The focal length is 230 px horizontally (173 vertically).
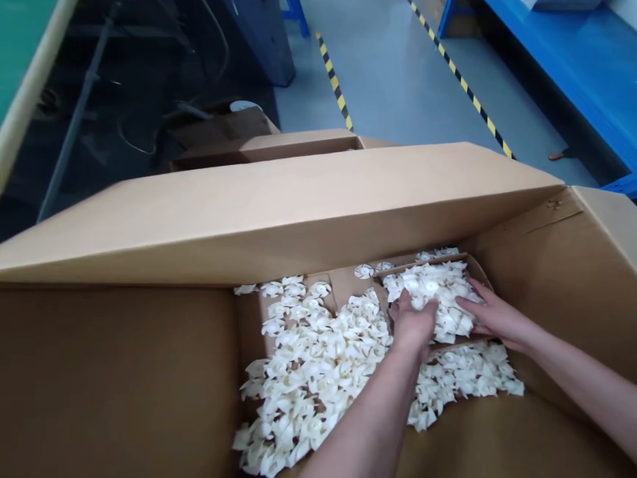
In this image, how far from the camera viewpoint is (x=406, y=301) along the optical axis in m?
0.347

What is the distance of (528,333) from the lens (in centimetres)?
21.3

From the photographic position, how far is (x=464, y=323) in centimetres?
32.1

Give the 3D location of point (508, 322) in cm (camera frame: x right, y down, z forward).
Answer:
(22.7, 13.8, 23.5)

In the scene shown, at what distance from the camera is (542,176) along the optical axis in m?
0.196

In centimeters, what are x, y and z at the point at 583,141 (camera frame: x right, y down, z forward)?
(145.6, -73.7, 91.0)

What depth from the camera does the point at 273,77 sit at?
1301 mm

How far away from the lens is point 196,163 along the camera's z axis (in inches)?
30.80

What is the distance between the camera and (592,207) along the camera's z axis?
0.166 m

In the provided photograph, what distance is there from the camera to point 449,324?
32.5cm

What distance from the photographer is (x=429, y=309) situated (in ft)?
0.994

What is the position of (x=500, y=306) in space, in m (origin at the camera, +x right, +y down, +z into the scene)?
(0.236, 0.122, 0.259)
